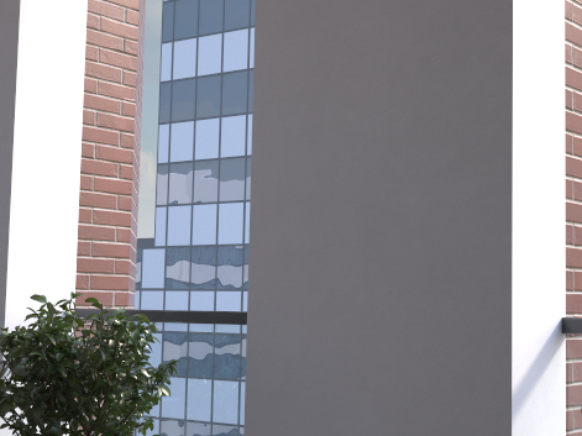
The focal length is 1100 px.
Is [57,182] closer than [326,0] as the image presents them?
No

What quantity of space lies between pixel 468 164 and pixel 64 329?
153 centimetres

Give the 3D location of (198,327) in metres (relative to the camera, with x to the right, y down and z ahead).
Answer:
(-0.36, 0.43, 4.33)

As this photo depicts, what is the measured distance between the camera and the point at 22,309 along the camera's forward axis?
4599 millimetres

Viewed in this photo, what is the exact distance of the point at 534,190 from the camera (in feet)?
10.5

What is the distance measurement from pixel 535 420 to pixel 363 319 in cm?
61

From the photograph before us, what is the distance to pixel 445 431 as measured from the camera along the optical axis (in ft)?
10.4

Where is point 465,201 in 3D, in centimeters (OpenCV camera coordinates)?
(51, -5, 320)

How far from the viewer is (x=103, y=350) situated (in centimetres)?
382

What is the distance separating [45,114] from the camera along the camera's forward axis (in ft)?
15.5

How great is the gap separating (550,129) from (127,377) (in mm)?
1802

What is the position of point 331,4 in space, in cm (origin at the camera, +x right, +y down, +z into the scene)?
(13, -70, 358)

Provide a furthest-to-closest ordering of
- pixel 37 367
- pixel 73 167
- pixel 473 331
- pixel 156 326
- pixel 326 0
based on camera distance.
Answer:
pixel 73 167, pixel 156 326, pixel 37 367, pixel 326 0, pixel 473 331

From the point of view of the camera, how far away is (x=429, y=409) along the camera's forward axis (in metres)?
3.23

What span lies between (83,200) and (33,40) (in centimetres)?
72

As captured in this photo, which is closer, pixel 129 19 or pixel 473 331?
pixel 473 331

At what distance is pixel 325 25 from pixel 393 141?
0.49 m

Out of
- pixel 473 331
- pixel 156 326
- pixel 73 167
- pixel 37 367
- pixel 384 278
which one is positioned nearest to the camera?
pixel 473 331

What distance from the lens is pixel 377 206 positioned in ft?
11.2

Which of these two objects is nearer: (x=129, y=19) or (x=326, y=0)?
(x=326, y=0)

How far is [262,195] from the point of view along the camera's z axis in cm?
371

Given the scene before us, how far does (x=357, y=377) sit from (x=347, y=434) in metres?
0.18

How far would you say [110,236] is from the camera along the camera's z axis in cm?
497
